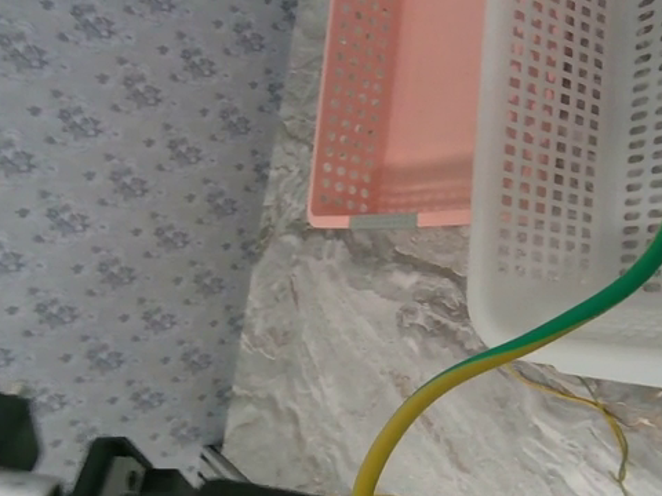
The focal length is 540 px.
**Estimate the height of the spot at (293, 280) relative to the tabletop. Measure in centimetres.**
0.0cm.

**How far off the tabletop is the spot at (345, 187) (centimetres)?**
4.8cm.

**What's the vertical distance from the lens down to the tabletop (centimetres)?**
36.8cm.

